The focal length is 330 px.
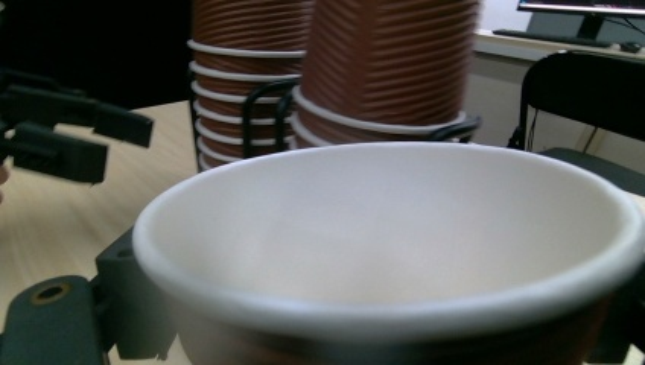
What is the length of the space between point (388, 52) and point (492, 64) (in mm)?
1451

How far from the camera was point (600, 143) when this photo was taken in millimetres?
1210

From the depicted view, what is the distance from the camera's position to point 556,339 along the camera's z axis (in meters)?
0.04

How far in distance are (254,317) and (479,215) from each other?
73 millimetres

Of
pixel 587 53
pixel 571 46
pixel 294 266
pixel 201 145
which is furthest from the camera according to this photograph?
pixel 571 46

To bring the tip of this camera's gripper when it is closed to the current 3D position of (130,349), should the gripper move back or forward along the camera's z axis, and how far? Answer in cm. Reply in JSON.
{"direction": "back", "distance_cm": 4.3}

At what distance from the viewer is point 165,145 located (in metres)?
0.41

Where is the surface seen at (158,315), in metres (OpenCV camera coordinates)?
(-0.033, 0.027, 0.068)

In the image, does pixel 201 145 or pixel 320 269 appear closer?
pixel 320 269

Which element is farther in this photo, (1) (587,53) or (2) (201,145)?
(1) (587,53)

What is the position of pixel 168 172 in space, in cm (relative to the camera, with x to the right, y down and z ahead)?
(-16.5, -1.0, 35.3)

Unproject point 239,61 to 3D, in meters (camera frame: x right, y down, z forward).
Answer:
(-0.049, -0.072, 0.197)

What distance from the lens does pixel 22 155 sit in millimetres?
161

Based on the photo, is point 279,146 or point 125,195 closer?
point 279,146

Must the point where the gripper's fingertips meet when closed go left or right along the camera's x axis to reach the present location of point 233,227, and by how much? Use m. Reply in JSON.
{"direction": "left", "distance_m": 0.033}

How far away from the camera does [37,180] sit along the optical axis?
0.32m

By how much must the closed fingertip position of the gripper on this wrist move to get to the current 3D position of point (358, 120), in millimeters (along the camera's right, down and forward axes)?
(6, -32, 27)

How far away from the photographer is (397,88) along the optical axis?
0.441 feet

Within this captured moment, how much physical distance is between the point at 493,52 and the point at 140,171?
140.5cm

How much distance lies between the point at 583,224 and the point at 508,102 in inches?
59.06

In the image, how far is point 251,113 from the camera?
0.656ft

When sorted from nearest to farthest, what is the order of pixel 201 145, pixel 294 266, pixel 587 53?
1. pixel 294 266
2. pixel 201 145
3. pixel 587 53

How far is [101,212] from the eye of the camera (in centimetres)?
28.3

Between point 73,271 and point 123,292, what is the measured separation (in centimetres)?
21.0

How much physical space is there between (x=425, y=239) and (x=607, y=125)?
99.8 centimetres

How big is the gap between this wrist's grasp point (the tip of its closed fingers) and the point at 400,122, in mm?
48

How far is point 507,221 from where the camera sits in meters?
0.09
